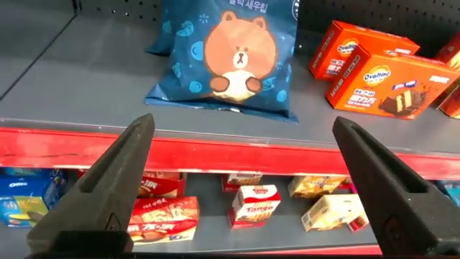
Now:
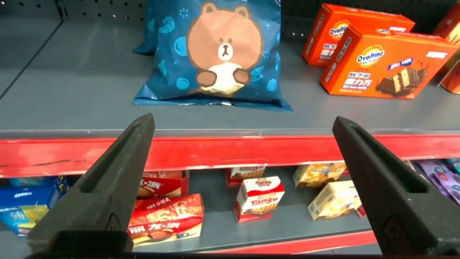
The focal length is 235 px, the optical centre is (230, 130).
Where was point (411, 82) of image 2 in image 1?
[413, 103]
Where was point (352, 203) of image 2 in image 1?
[345, 217]
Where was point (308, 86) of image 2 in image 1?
[314, 99]
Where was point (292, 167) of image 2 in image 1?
[288, 178]
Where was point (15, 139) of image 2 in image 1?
[25, 129]
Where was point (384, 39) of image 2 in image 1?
[392, 61]
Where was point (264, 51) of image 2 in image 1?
[277, 62]
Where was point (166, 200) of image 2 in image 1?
[162, 201]
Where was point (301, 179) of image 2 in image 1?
[296, 189]
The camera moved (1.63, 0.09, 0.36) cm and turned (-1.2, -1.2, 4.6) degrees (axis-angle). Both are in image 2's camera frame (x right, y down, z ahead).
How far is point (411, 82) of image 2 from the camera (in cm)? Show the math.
Same point in image 1: (413, 103)
Lens distortion: small
Without the rotation = (413, 103) rotated by (1.2, 1.2, -4.6) degrees = (419, 82)
Disparity in x = 419 - 411 = 8 px, too small to triangulate
Depth ≈ 39.9 cm
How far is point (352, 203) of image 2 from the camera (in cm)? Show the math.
Same point in image 1: (345, 217)
Lens distortion: small
Without the rotation = (345, 217) rotated by (1.2, 1.2, -4.6) degrees = (357, 203)
Disparity in x = 357 - 352 = 5 px, too small to triangulate
Depth ≈ 64.4 cm
